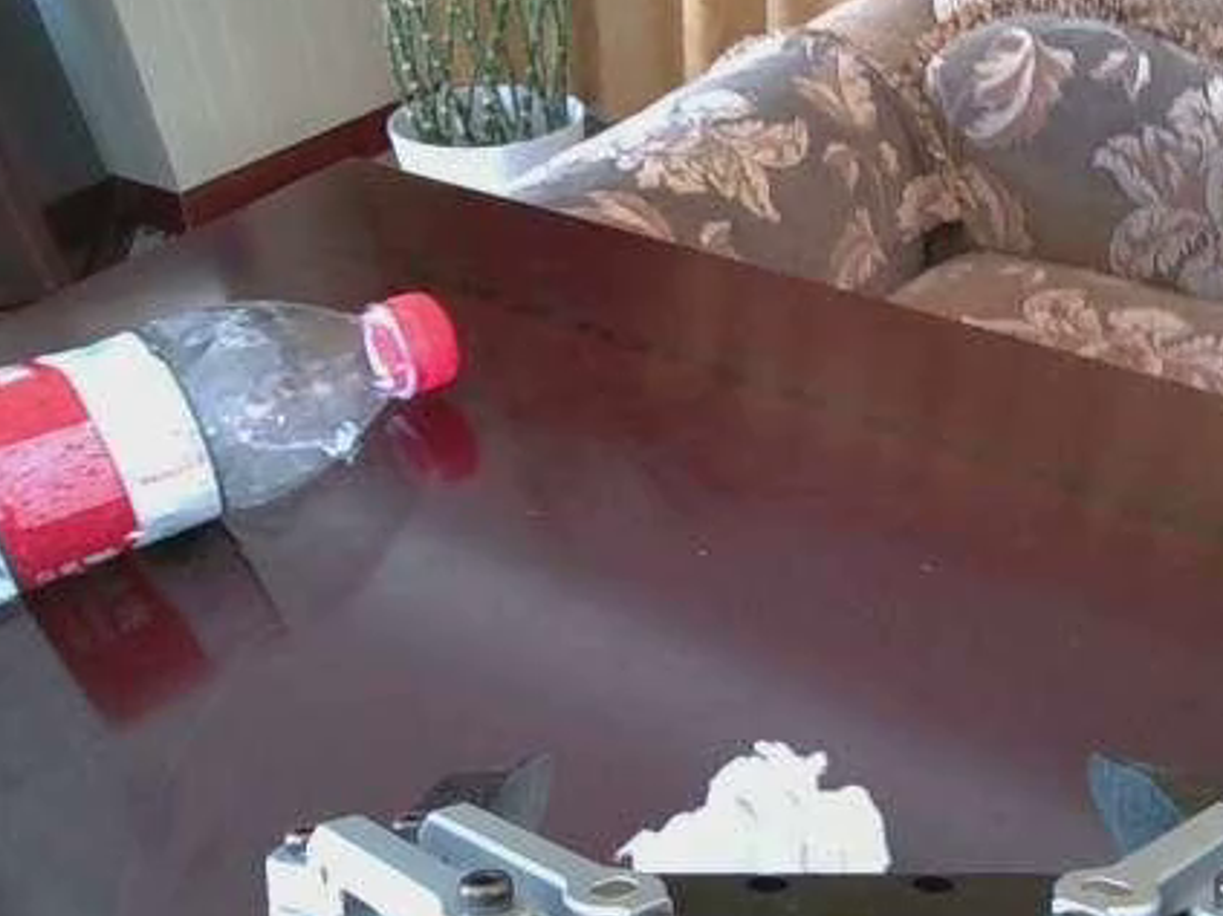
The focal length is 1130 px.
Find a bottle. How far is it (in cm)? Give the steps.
Location: (13, 478)
Edges: (100, 343), (168, 533)
Apparent span = √((168 - 100)² + (533 - 343)²) = 202 px
Actual span ≈ 5.7 cm
Depth = focal length × actual span / apparent span = 1130 × 5.7 / 202 = 31.9 cm
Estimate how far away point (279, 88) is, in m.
2.406
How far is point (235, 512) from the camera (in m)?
0.356
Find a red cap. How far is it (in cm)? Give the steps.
Location: (412, 342)
Edges: (394, 296), (428, 388)
Apparent span = √((428 - 394)² + (388 - 296)²) = 98 px
Actual span ≈ 3.2 cm
Depth = focal length × actual span / apparent span = 1130 × 3.2 / 98 = 36.9 cm
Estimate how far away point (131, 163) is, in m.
2.306
